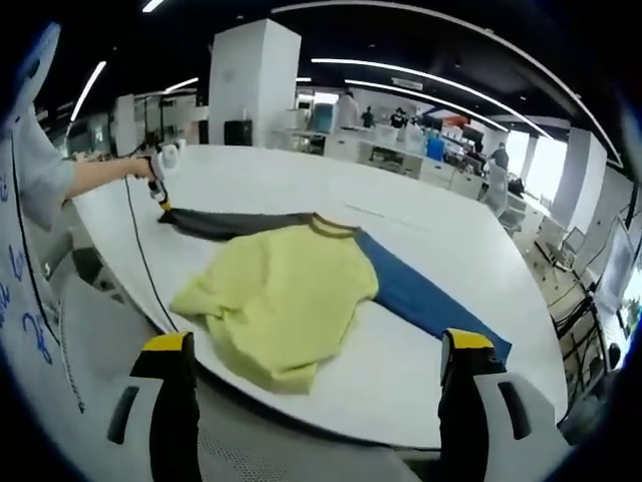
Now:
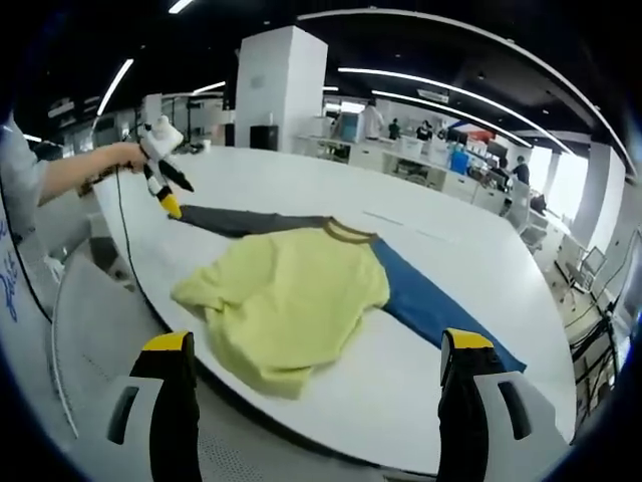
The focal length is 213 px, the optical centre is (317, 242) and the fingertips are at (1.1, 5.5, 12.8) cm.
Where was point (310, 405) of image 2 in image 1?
[318, 398]
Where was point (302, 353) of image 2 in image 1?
[305, 351]
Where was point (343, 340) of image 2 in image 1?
[341, 335]
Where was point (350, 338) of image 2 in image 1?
[347, 331]
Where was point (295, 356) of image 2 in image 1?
[299, 354]
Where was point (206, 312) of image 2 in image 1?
[207, 320]
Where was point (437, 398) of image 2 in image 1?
[437, 395]
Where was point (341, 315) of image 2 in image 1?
[336, 311]
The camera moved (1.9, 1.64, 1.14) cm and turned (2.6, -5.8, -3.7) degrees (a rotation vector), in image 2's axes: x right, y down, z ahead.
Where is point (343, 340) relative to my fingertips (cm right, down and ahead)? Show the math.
In image 1: (341, 335)
Lens distortion: small
Corrected for the turn = (341, 335) rotated by (-2.6, 5.8, 3.7) degrees = (357, 350)
Parallax in x = 357 − 343 = 14 px
Pixels from centre = 357 − 317 = 40 px
Depth = (focal length × move right − pixels from centre × move ahead) ÷ parallax = (213 × 1.9 − 40 × 1.14) ÷ 14 = (404.7 − 45.6) ÷ 14 = 359.1 ÷ 14 = 25.7 cm
Right of the camera ≈ 3.4 cm
Down from the camera ≈ 13.0 cm
From the fingertips = (right, down, depth) − fingertips = (3.4, 13.0, 25.7) − (1.1, 5.5, 12.8) = (2.3, 7.5, 12.9) cm
Between the fingers? no
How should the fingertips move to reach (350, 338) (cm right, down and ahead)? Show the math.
In image 1: (347, 331)
Lens distortion: too large to triangulate
Estimated depth ≈ 27.3 cm
Right of the camera ≈ 4.6 cm
Down from the camera ≈ 13.4 cm
From the fingertips = (right, down, depth) − fingertips = (4.6, 13.4, 27.3) − (1.1, 5.5, 12.8) = (3.5, 7.9, 14.5) cm
Between the fingers? no
